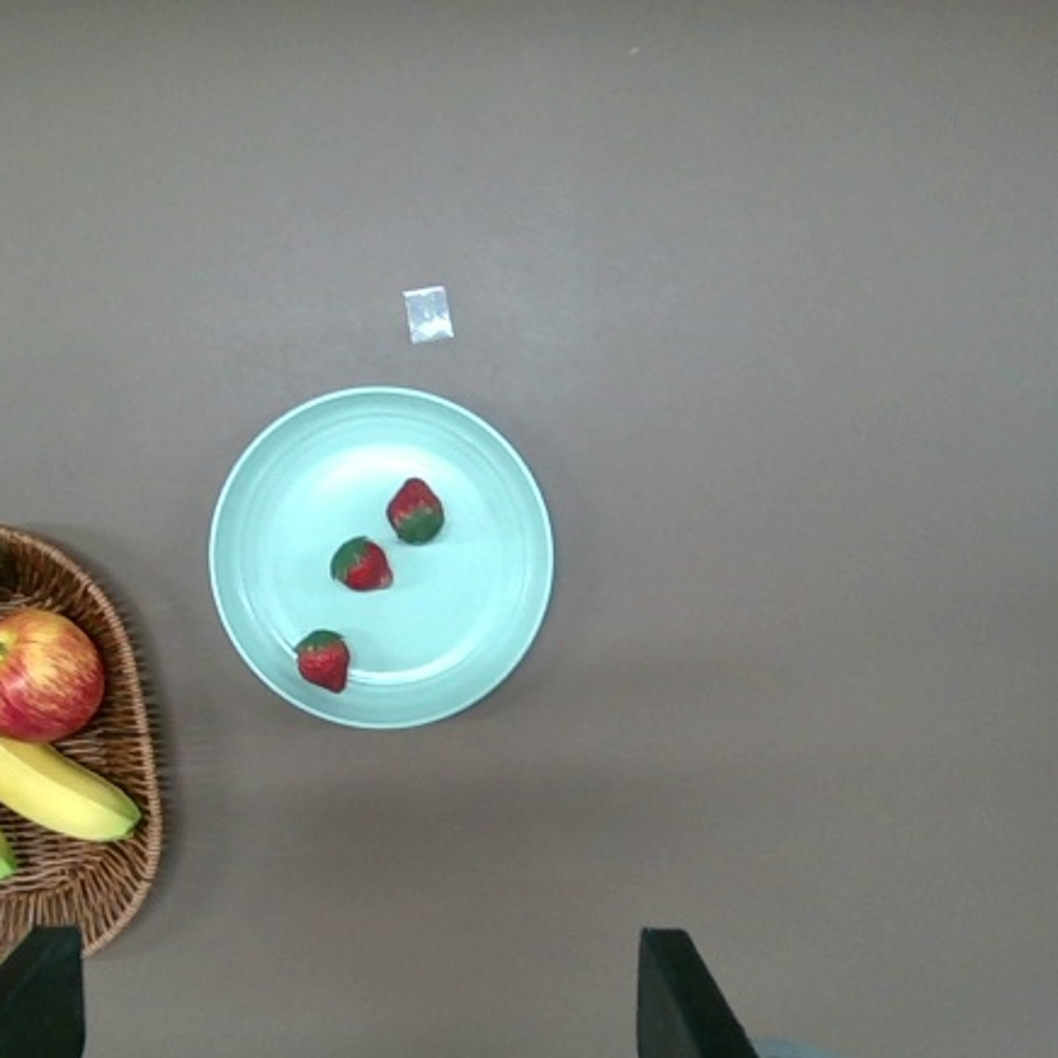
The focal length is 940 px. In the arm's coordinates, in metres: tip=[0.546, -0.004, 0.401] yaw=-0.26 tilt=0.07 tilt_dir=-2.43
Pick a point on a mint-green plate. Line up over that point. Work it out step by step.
Mint-green plate: at (433, 641)
Where the gripper would land: (432, 598)
Gap right in the picture ≈ 0.001 m
Gap up in the picture ≈ -0.026 m
Picture right, in the arm's axes = (cos(yaw), sin(yaw)) = (cos(-0.26), sin(-0.26)) = (0.966, -0.257)
Picture up, in the arm's axes = (-sin(yaw), cos(yaw)) = (0.257, 0.966)
Move = gap right × picture right + gap up × picture up = 0.001 × (0.966, -0.257) + (-0.026) × (0.257, 0.966) = (-0.006, -0.025) m
Target = tip + move = (0.546, -0.004) + (-0.006, -0.025) = (0.540, -0.029) m
Length of the move = √((-0.006)² + (-0.025)²) = 0.026 m
Lined up to begin with (within 0.02 m)? 0.026 ≥ 0.02, so no
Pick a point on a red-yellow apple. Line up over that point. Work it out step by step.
Red-yellow apple: at (30, 673)
Where the gripper would land: (432, 598)
Gap right in the picture ≈ -0.216 m
Gap up in the picture ≈ -0.027 m
Picture right, in the arm's axes = (cos(yaw), sin(yaw)) = (cos(-0.26), sin(-0.26)) = (0.966, -0.257)
Picture up, in the arm's axes = (-sin(yaw), cos(yaw)) = (0.257, 0.966)
Move = gap right × picture right + gap up × picture up = -0.216 × (0.966, -0.257) + (-0.027) × (0.257, 0.966) = (-0.216, 0.029) m
Target = tip + move = (0.546, -0.004) + (-0.216, 0.029) = (0.330, 0.025) m
Length of the move = √((-0.216)² + 0.029²) = 0.218 m
Lined up to begin with (within 0.02 m)? 0.218 ≥ 0.02, so no
